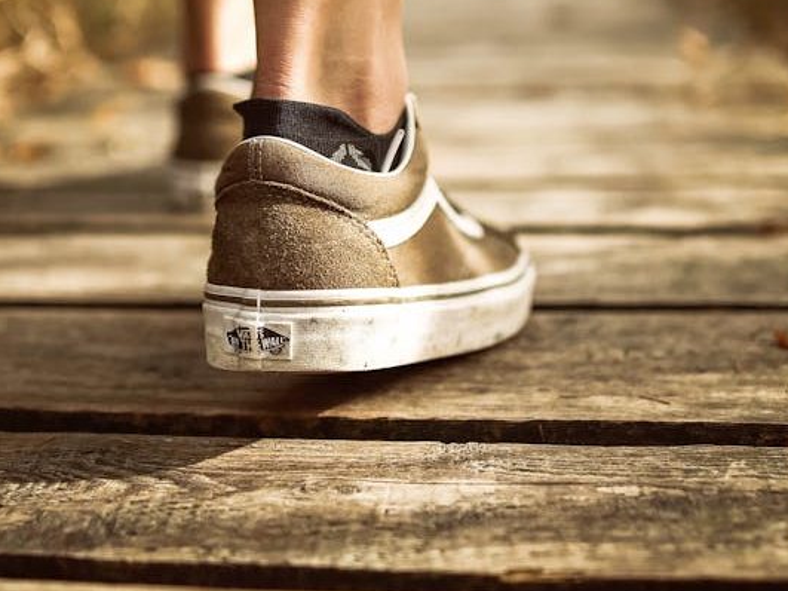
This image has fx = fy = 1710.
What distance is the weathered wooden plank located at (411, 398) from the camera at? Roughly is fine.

730 millimeters

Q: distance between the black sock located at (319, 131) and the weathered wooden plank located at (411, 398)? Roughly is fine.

122 millimeters

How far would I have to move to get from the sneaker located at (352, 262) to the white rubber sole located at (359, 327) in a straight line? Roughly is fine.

27 millimeters

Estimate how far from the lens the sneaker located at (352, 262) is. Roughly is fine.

714 millimeters

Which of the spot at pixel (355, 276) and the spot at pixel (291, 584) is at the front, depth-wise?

the spot at pixel (291, 584)

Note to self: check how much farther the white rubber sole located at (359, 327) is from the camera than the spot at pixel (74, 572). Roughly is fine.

115 millimeters

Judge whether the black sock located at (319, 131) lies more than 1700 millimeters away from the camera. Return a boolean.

false

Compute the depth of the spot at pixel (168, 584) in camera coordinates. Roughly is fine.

589 millimeters

